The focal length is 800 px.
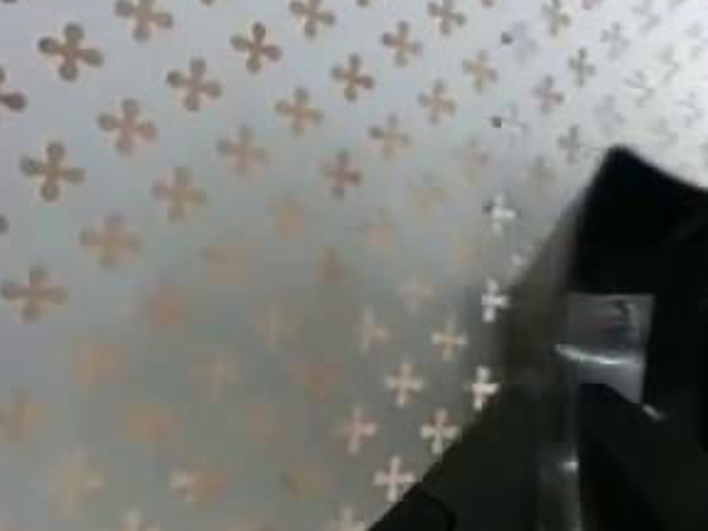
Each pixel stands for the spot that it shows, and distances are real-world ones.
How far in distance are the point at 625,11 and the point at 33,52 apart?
0.363 feet

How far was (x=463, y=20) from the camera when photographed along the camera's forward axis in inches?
5.59

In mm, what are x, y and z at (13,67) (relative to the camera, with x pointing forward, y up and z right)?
(111, 25, -42)

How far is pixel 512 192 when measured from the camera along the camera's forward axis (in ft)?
0.48

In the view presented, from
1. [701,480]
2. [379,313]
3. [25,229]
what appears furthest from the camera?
[379,313]

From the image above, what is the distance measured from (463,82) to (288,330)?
0.05 metres

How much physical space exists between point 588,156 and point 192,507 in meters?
0.10

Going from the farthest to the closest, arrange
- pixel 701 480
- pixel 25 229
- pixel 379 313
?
1. pixel 379 313
2. pixel 25 229
3. pixel 701 480

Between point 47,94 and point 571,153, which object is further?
point 571,153

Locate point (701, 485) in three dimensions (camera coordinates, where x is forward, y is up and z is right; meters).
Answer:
(0.070, -0.021, 0.032)

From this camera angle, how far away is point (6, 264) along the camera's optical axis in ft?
0.36

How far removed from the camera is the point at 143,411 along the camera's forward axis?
0.12 metres

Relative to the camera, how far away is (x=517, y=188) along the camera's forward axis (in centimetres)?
14.7

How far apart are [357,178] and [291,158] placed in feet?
0.04

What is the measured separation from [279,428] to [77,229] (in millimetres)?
40

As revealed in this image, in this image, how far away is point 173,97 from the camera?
120mm

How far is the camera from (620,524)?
3.20 inches

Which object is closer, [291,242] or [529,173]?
[291,242]

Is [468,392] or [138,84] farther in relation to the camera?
[468,392]

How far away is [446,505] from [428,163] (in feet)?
0.26

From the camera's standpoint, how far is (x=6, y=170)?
0.11 meters

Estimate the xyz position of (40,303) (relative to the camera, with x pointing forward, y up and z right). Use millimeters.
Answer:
(111, -5, -39)

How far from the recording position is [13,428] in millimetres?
109
